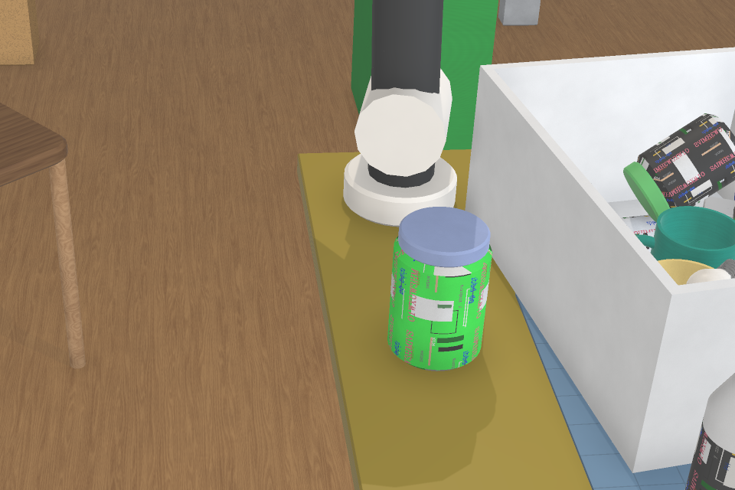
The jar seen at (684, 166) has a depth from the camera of 1.11 meters.
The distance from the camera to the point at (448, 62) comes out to 2.51 meters.
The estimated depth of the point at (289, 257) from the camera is 2.56 meters.
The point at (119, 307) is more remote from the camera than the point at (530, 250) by 1.29 meters.
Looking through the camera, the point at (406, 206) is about 1.22 meters away.
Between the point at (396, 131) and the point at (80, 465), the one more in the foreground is the point at (396, 131).
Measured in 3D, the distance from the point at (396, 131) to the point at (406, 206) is 0.08 meters.
